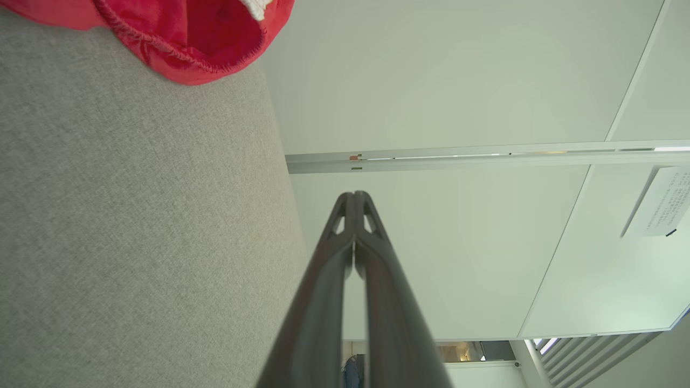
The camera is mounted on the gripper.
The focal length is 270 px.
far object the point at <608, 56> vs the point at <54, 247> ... the point at <608, 56>
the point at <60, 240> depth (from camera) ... 12.9 cm
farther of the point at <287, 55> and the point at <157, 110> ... the point at <287, 55>
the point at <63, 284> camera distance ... 13.0 cm
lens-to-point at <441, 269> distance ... 101.5 cm
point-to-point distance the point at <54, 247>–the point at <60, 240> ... 0.5 cm
